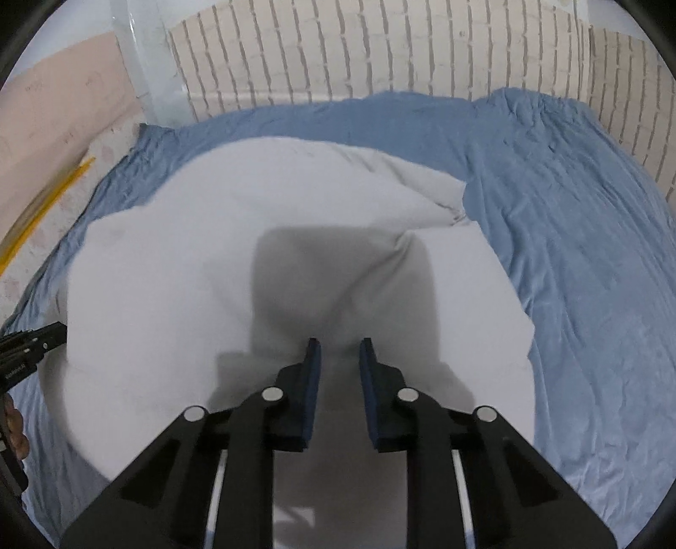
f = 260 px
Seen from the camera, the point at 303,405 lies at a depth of 7 cm.
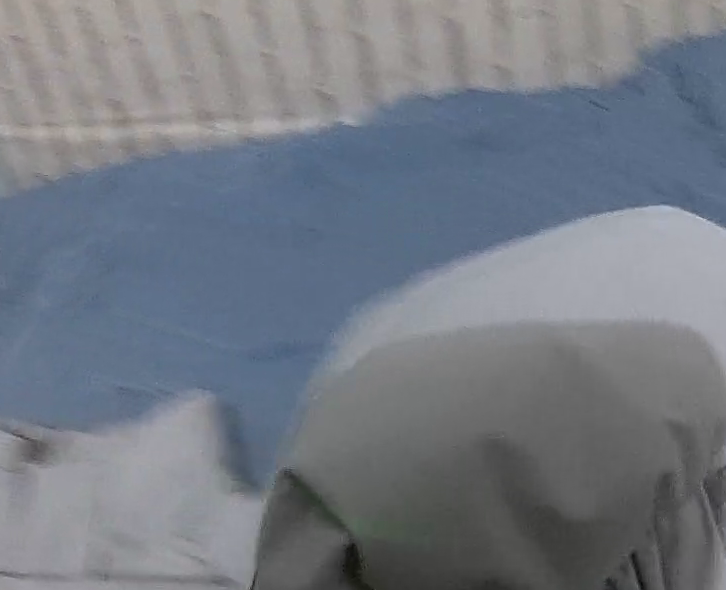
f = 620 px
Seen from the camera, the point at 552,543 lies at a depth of 7 cm.
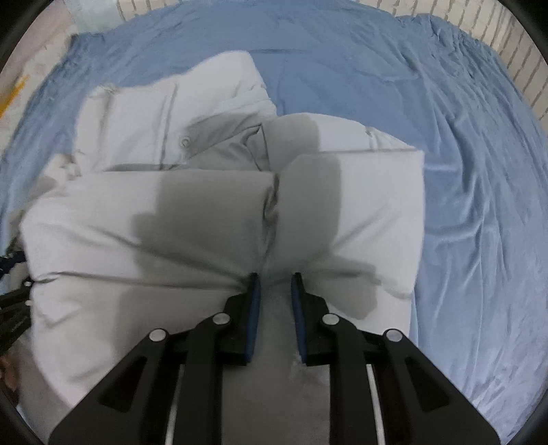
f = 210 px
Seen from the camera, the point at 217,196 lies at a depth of 12 cm.
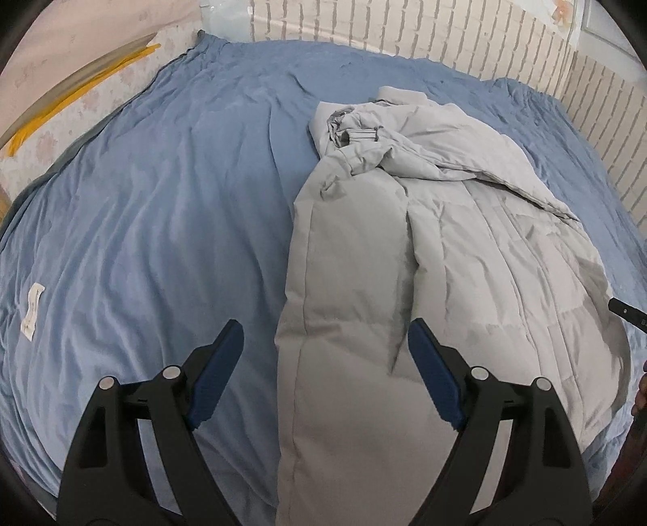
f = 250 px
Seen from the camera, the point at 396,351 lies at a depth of 16 cm.
